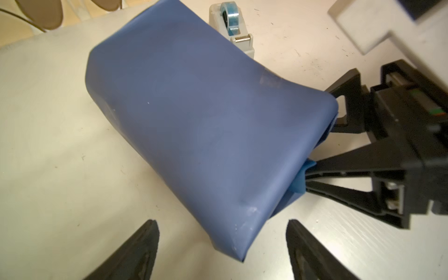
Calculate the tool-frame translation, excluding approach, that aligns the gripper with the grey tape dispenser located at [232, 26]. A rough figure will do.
Right 2 cm / up 13 cm.
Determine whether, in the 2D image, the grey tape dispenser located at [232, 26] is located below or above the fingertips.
Above.
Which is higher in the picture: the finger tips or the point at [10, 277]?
The finger tips.
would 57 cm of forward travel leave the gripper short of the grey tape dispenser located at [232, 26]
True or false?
False.
